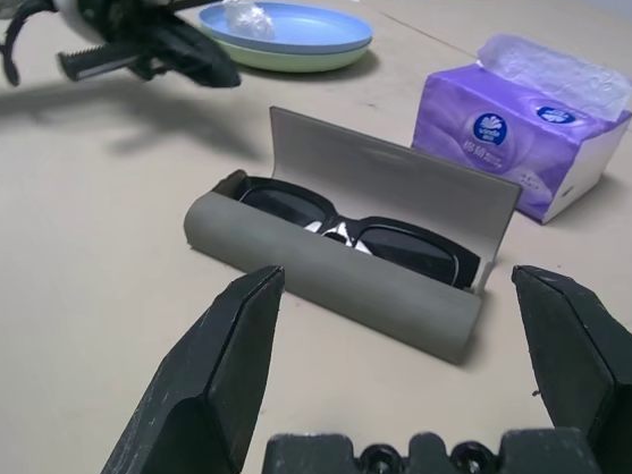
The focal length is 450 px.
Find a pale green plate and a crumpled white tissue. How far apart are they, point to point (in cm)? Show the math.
Pale green plate: at (292, 61), depth ≈ 43.5 cm
Crumpled white tissue: at (246, 16), depth ≈ 44.1 cm
Gap across the image ≈ 6.7 cm
Depth gap = 44.1 - 43.5 = 0.6 cm
Total distance = √(gap across the image² + depth gap²) = √(6.7² + 0.6²) = 6.7 cm
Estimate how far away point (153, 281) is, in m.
0.22
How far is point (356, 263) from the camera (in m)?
0.21
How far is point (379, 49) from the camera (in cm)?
56.6
